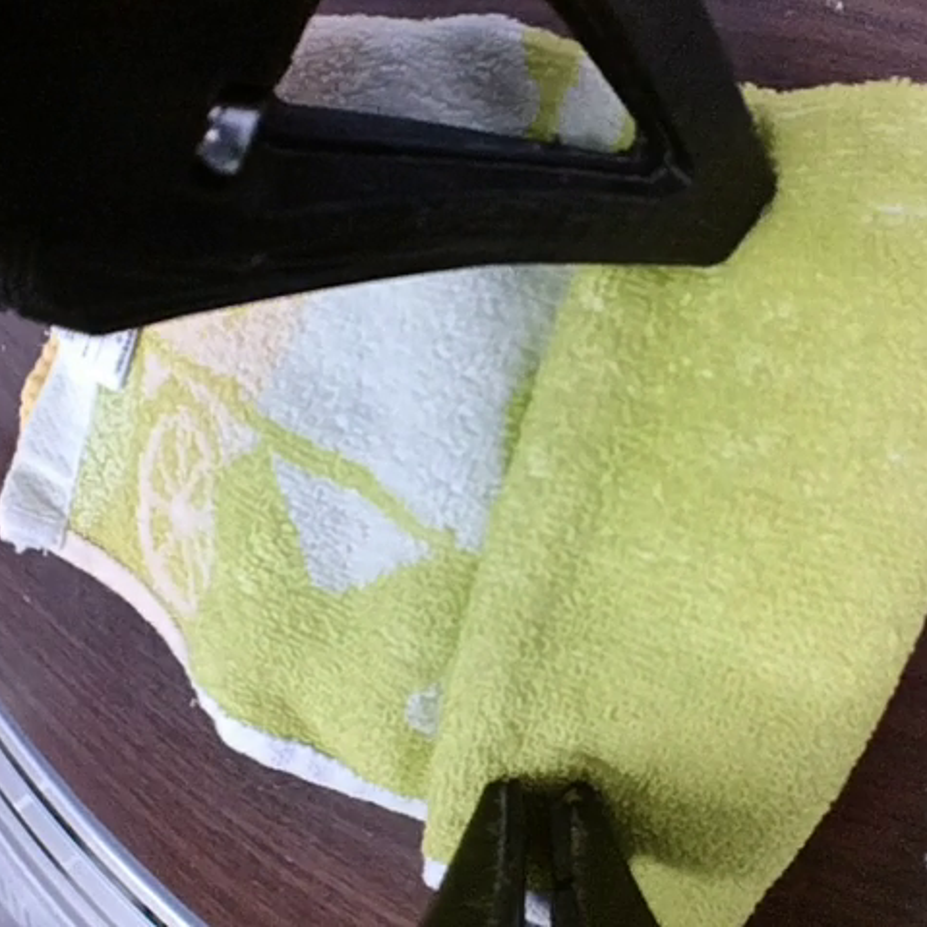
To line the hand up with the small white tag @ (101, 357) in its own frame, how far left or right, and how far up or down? 92 mm left / 59 mm up
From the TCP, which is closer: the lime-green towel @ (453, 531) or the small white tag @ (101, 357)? the lime-green towel
